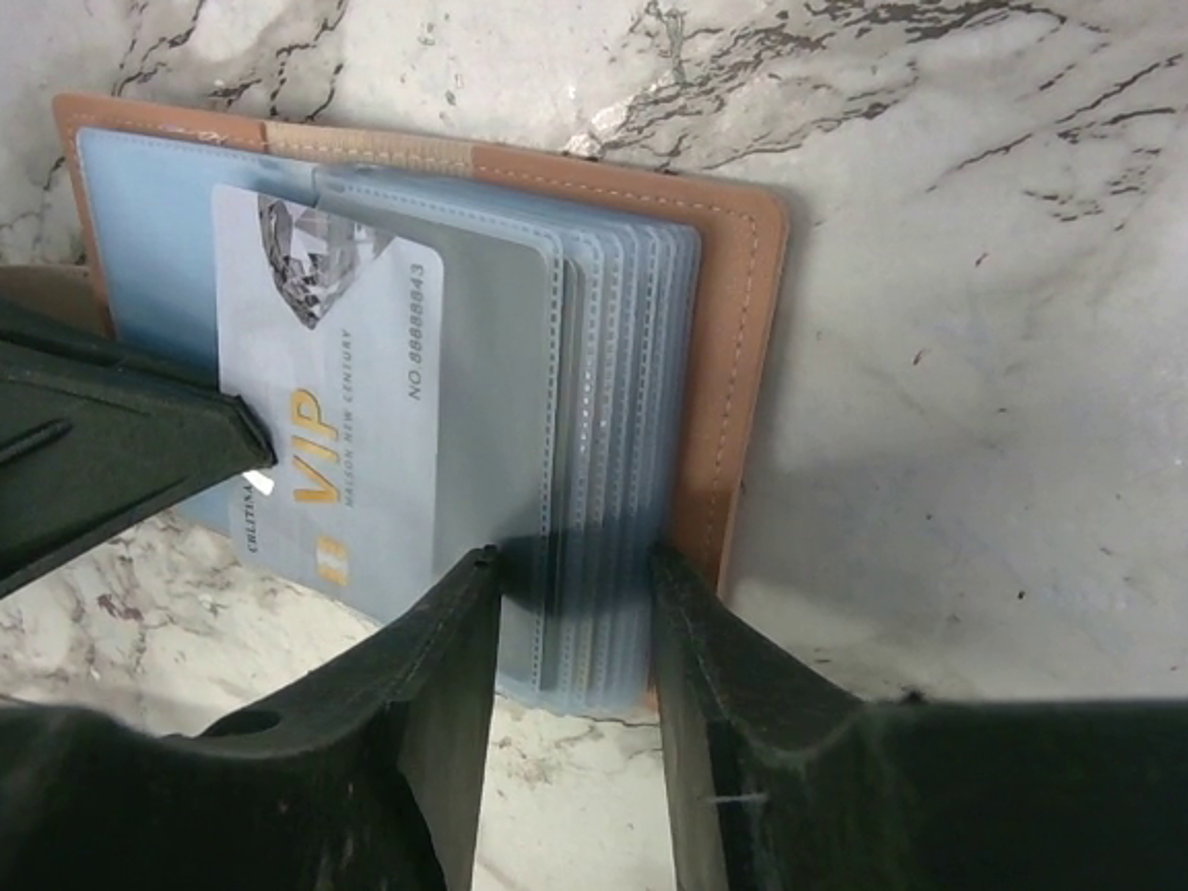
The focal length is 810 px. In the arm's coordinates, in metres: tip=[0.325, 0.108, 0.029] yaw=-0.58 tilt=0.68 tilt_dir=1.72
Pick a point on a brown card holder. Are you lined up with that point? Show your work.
Brown card holder: pixel (739, 221)
Spot straight below the gripper: (579, 565)
Offset right in the picture ≈ 0.025 m
Offset up in the picture ≈ 0.061 m
Picture right, in the arm's axes = (cos(yaw), sin(yaw)) = (cos(-0.58), sin(-0.58)) = (0.836, -0.548)
Picture up, in the arm's axes = (-sin(yaw), cos(yaw)) = (0.548, 0.836)
Move = offset right * picture right + offset up * picture up = 0.025 * (0.836, -0.548) + 0.061 * (0.548, 0.836) = (0.054, 0.037) m
Target = tip + move = (0.325, 0.108) + (0.054, 0.037) = (0.379, 0.145) m
Length of the move = sqrt(0.054^2 + 0.037^2) = 0.065 m
Lined up (within 0.02 m)? 0.065 >= 0.02, so no
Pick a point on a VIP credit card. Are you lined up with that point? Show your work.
VIP credit card: pixel (331, 300)
Spot straight below the gripper: (579, 565)
Offset right in the picture ≈ -0.046 m
Offset up in the picture ≈ 0.046 m
Picture right, in the arm's axes = (cos(yaw), sin(yaw)) = (cos(-0.58), sin(-0.58)) = (0.836, -0.548)
Picture up, in the arm's axes = (-sin(yaw), cos(yaw)) = (0.548, 0.836)
Move = offset right * picture right + offset up * picture up = -0.046 * (0.836, -0.548) + 0.046 * (0.548, 0.836) = (-0.013, 0.064) m
Target = tip + move = (0.325, 0.108) + (-0.013, 0.064) = (0.312, 0.172) m
Length of the move = sqrt((-0.013)^2 + 0.064^2) = 0.065 m
Lined up (within 0.02 m)? 0.065 >= 0.02, so no
